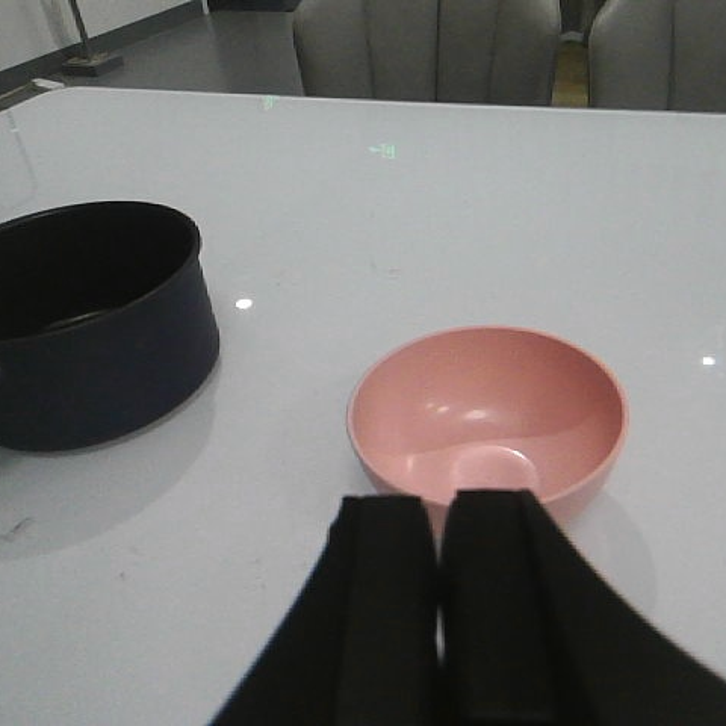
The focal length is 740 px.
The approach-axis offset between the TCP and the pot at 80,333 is 26.5 centimetres.
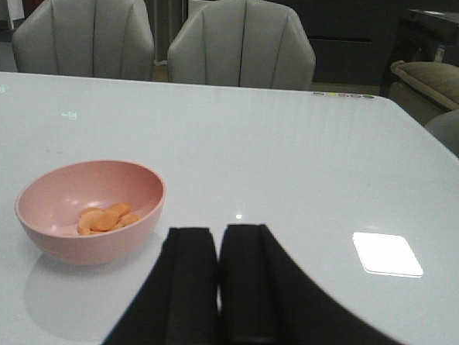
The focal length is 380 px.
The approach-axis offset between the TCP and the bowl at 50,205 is 22.9 centimetres.
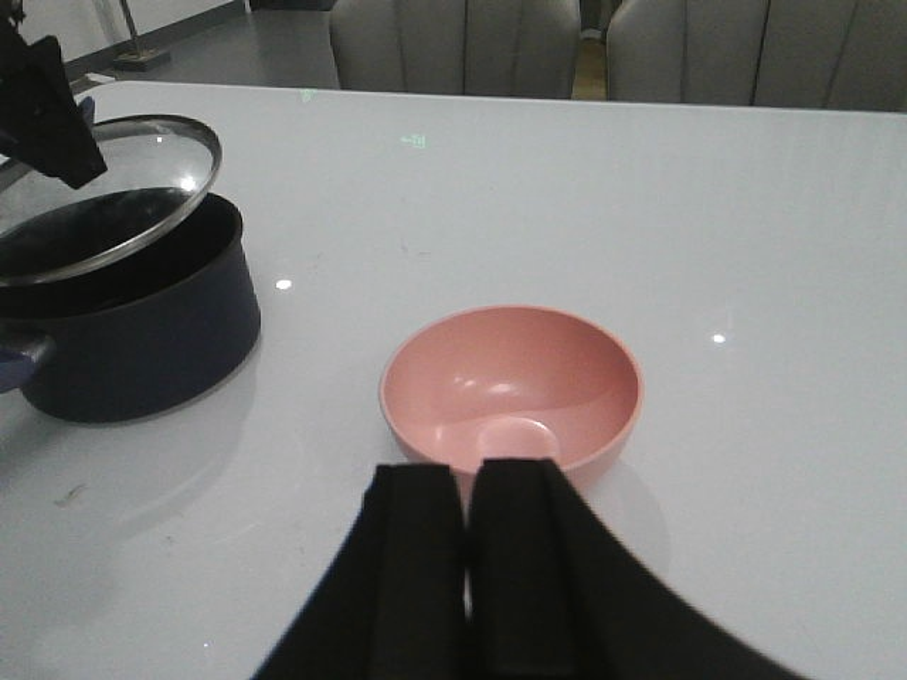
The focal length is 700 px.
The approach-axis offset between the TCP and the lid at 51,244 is 32.9 centimetres.
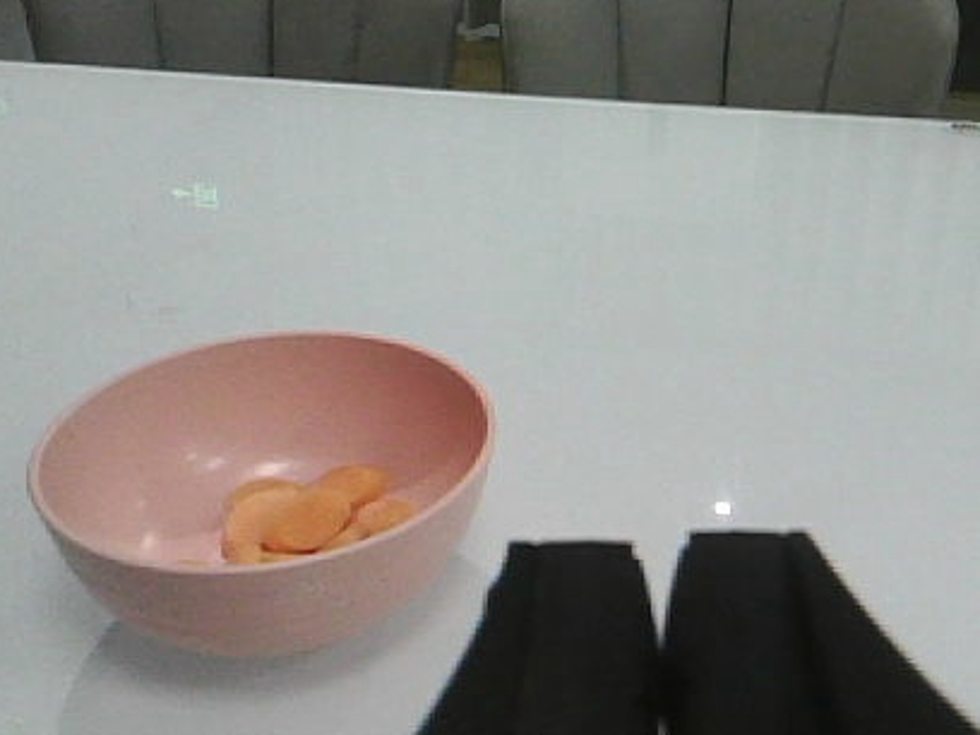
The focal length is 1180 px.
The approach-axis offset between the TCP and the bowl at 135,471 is 22.8 centimetres.
